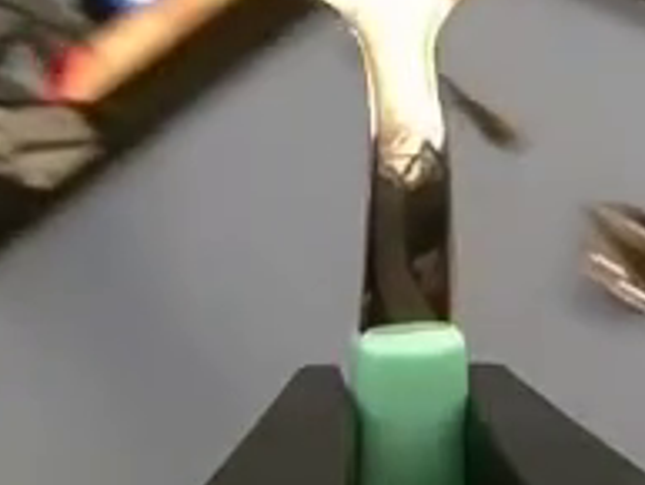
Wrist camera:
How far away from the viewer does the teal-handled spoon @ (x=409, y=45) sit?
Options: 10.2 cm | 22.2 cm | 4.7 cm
10.2 cm
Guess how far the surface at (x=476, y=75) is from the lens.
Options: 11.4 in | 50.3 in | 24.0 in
24.0 in
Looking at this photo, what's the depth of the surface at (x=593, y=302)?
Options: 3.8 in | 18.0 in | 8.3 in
18.0 in
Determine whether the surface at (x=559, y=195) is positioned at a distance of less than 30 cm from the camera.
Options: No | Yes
No
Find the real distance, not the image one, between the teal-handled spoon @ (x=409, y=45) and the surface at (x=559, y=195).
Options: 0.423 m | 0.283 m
0.423 m
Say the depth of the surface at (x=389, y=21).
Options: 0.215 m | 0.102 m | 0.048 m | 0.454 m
0.102 m
